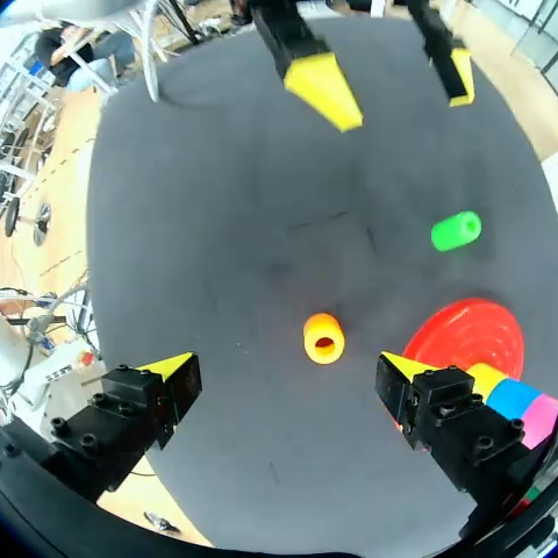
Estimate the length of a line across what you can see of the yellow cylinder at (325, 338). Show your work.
Actual span: about 2.6 cm
Opposite edges: (305, 341), (343, 336)
Apparent span = sqrt((343 - 305)^2 + (341 - 336)^2) = 38 px
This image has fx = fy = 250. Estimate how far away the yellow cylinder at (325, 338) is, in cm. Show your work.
Distance from the camera = focal length * actual span / apparent span = 250 * 2.6 / 38 = 17.1 cm
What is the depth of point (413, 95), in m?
0.21
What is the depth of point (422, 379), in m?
0.07
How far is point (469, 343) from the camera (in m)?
0.17
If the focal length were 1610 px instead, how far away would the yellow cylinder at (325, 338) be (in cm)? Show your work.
Distance from the camera = focal length * actual span / apparent span = 1610 * 2.6 / 38 = 110.2 cm
